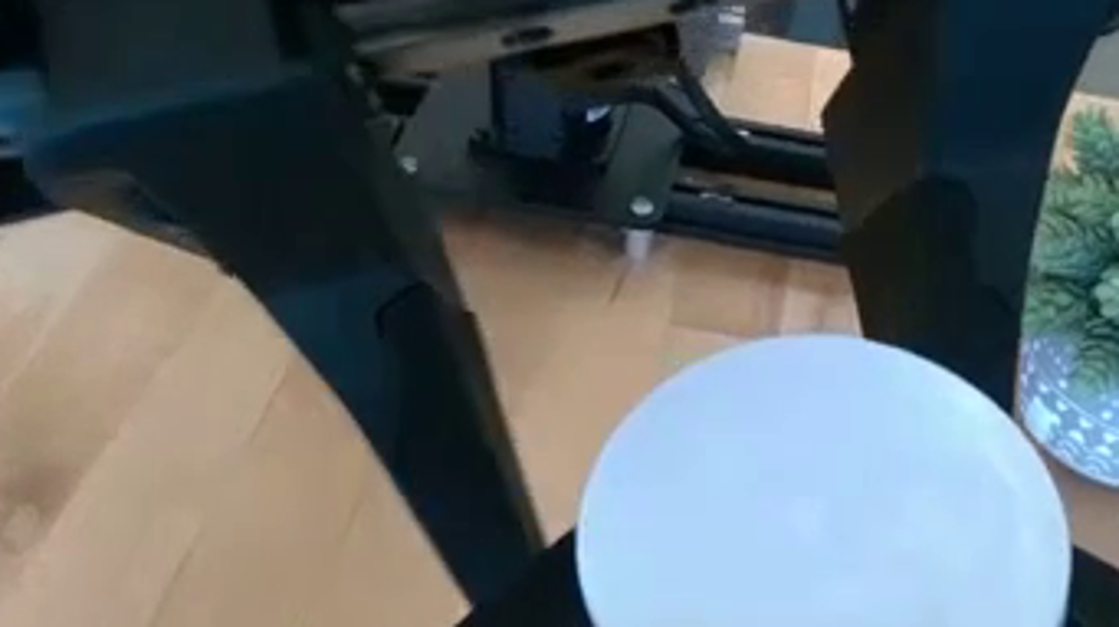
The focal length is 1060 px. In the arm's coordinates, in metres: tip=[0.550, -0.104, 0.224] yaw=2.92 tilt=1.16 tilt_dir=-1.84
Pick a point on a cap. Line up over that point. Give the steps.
Cap: pixel (822, 553)
Where the gripper would land: (804, 587)
Error right in the picture ≈ -0.004 m
Error up in the picture ≈ -0.014 m (as if seen from straight overhead; perspective puts the point's pixel above the landing spot)
Picture right, in the arm's axes = (cos(yaw), sin(yaw)) = (cos(2.92), sin(2.92)) = (-0.976, 0.220)
Picture up, in the arm's axes = (-sin(yaw), cos(yaw)) = (-0.220, -0.976)
Move = error right × picture right + error up × picture up = -0.004 × (-0.976, 0.220) + (-0.014) × (-0.220, -0.976) = (0.007, 0.013) m
New position = tip + move = (0.550, -0.104) + (0.007, 0.013) = (0.557, -0.091) m
Length of the move = √(0.007² + 0.013²) = 0.015 m
Lined up before moving (within 0.02 m)? 0.015 < 0.02, so yes
